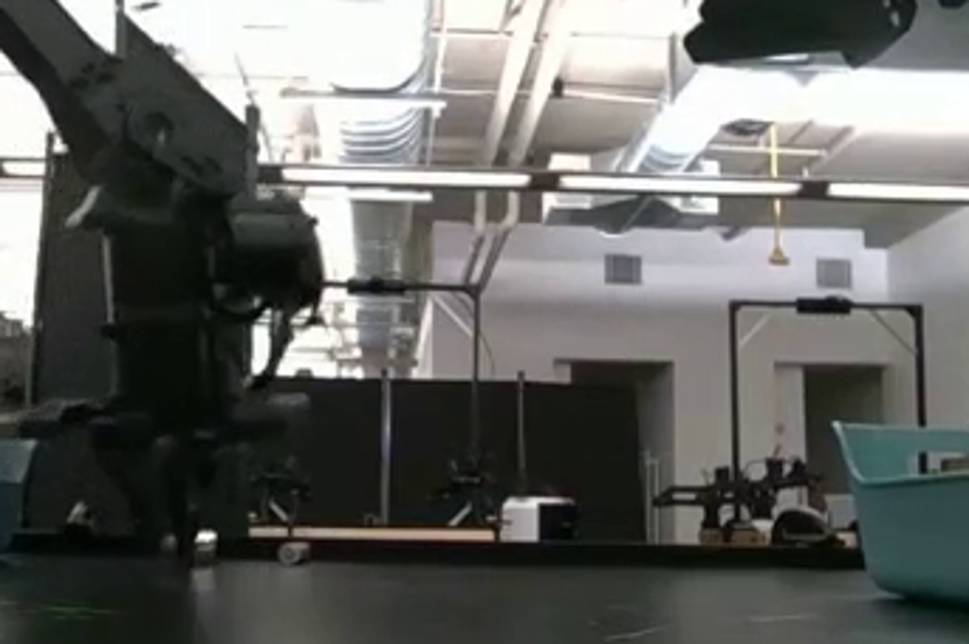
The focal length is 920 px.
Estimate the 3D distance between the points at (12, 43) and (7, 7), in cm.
1.9
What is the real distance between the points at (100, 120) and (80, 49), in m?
0.047
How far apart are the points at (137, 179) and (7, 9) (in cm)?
11.2
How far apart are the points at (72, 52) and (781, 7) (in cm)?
39.5
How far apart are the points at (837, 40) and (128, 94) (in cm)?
37.5
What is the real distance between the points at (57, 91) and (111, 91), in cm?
3.0
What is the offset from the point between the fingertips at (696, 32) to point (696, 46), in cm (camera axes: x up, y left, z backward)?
0.1, -0.5, -1.4
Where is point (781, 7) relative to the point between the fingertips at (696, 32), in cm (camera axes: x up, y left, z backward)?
-0.3, -1.9, 2.7
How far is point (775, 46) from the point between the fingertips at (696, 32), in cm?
3.6
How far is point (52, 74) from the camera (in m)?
0.522
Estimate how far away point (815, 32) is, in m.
0.342
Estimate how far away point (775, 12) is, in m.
0.303
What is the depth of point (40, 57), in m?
0.519
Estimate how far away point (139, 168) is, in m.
0.533
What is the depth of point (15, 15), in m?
0.514
